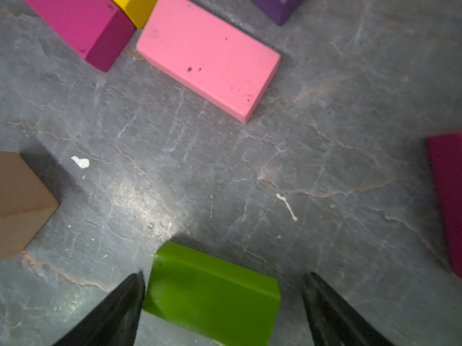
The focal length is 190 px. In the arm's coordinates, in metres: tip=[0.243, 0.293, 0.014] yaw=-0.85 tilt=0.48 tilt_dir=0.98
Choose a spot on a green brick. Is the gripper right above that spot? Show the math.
Green brick: pixel (213, 296)
Spot straight below the gripper: (224, 282)
Error right in the image ≈ -0.004 m
Error up in the image ≈ -0.003 m
Image right, in the arm's axes = (cos(yaw), sin(yaw)) = (cos(-0.85), sin(-0.85)) = (0.660, -0.751)
Image up, in the arm's axes = (-sin(yaw), cos(yaw)) = (0.751, 0.660)
Move = error right · image right + error up · image up = -0.004 · (0.660, -0.751) + (-0.003) · (0.751, 0.660) = (-0.005, 0.001) m
Target = tip + move = (0.243, 0.293) + (-0.005, 0.001) = (0.238, 0.294) m
Length of the move = √((-0.005)² + 0.001²) = 0.005 m
Lined up (within 0.02 m)? 0.005 < 0.02, so yes
